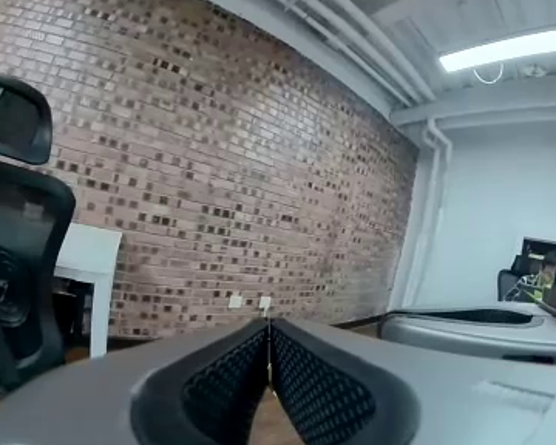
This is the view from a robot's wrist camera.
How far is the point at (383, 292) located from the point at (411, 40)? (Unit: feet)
9.2 ft.
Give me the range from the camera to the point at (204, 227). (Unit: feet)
4.6 ft.
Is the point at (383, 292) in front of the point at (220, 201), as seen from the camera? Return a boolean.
False
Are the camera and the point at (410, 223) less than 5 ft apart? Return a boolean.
False
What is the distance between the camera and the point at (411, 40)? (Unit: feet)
5.5 ft.
